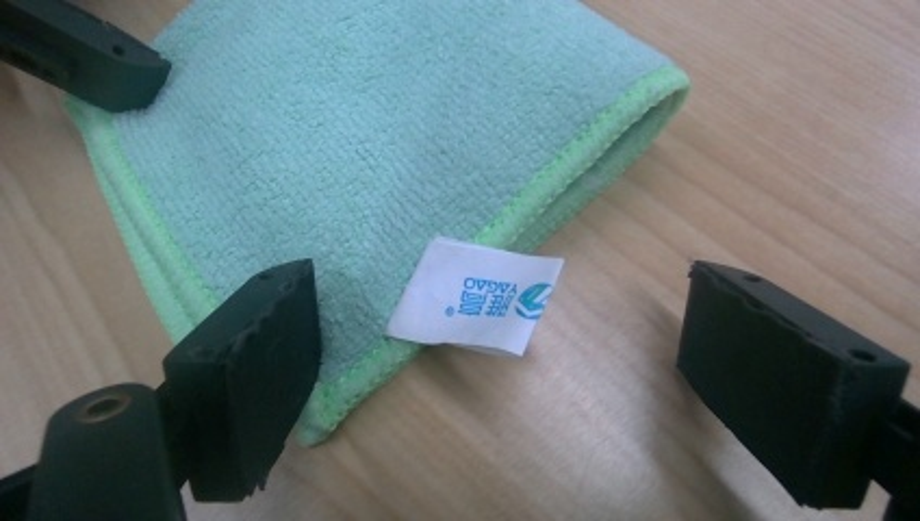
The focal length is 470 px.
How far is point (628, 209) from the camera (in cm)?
12.0
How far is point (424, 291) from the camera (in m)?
0.089
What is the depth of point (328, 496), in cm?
9.3
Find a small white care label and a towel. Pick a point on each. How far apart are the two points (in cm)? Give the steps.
Small white care label: at (478, 291), depth: about 8.8 cm
Towel: at (363, 126), depth: about 10.4 cm
Difference in the image plane: about 4.3 cm
Depth difference = 10.4 - 8.8 = 1.6 cm
Distance = sqrt(difference in the image plane^2 + depth difference^2) = sqrt(4.3^2 + 1.6^2) = 4.6 cm
